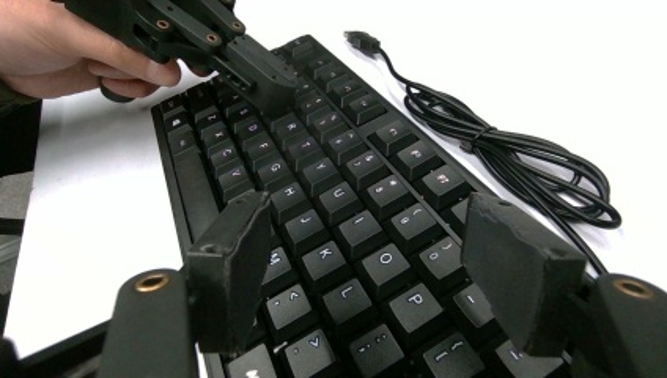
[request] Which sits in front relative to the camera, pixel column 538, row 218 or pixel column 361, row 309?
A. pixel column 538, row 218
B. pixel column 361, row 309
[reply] B
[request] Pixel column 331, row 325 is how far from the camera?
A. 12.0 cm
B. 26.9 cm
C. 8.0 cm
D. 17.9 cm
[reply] A
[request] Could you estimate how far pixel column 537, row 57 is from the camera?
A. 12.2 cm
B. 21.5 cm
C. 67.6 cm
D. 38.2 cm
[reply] B
